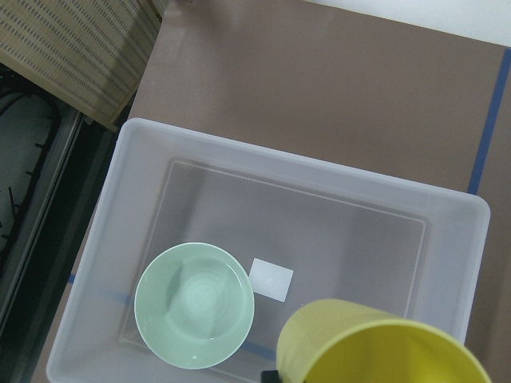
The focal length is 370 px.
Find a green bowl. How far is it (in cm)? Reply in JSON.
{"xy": [194, 305], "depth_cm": 40.5}
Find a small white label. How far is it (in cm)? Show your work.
Location: (271, 279)
Edges: (249, 273), (289, 287)
Size in pixels = sqrt((289 - 249)^2 + (287 - 273)^2) = 42 px
True size ≈ 4.6 cm
Distance from the camera = focal length * true size / size in pixels = 370 * 4.6 / 42 = 40.5 cm
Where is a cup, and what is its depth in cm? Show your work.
Location: (383, 346)
Edges: (278, 341), (457, 341)
Size in pixels = 457 - 278 = 179 px
True size ≈ 8.8 cm
Distance from the camera = focal length * true size / size in pixels = 370 * 8.8 / 179 = 18.2 cm
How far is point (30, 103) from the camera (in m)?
1.281
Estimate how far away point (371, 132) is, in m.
0.413
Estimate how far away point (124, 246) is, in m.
0.386
